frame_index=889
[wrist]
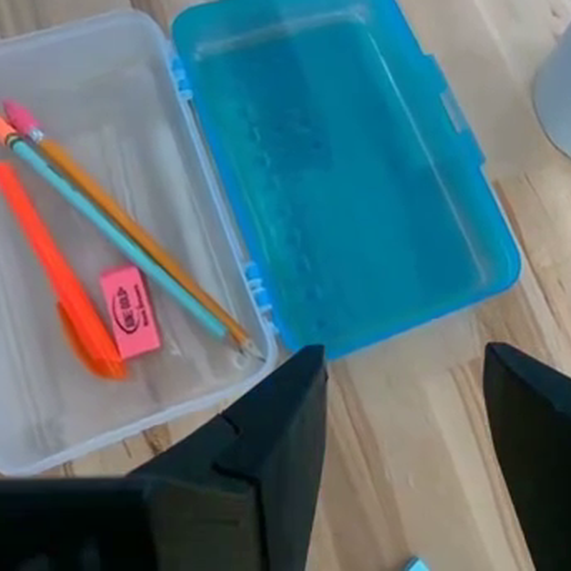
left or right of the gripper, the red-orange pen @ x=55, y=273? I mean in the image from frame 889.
left
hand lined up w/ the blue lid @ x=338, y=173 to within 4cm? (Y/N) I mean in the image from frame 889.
Y
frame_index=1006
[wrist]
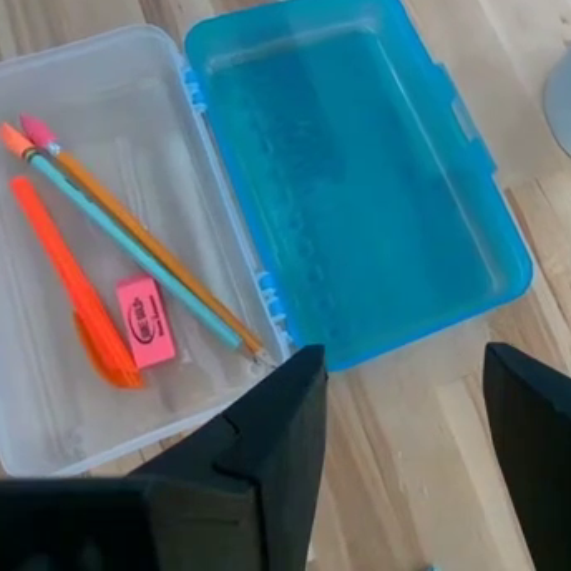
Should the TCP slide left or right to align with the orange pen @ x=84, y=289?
left
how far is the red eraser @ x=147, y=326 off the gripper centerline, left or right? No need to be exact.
12cm to the left
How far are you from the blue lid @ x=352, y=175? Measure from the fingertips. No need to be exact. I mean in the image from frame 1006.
23cm
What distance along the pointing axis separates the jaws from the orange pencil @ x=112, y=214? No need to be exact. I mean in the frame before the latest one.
19cm
